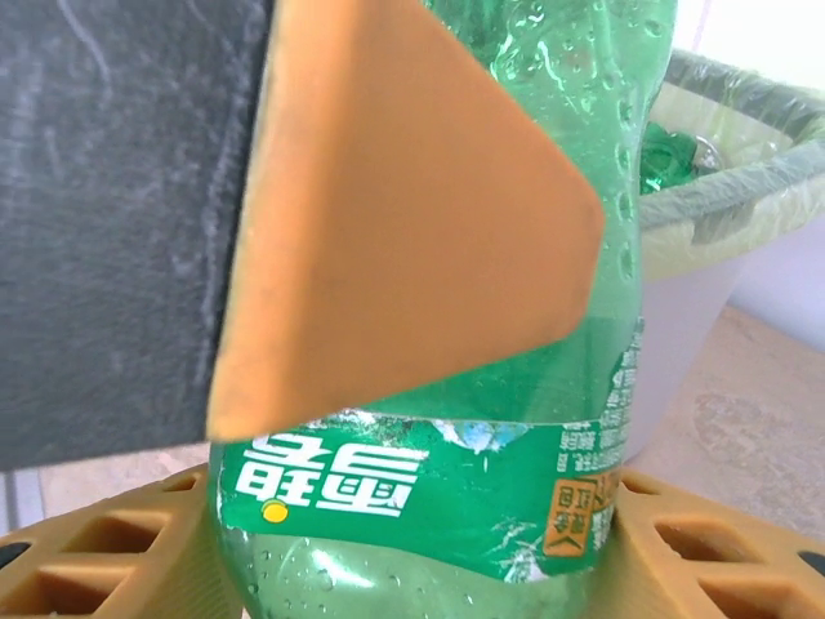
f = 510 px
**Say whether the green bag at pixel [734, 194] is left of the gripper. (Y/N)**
N

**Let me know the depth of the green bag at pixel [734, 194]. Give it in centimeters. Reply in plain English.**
Its depth is about 20.6 cm.

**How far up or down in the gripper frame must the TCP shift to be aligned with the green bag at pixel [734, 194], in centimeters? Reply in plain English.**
Move 2.1 cm up.

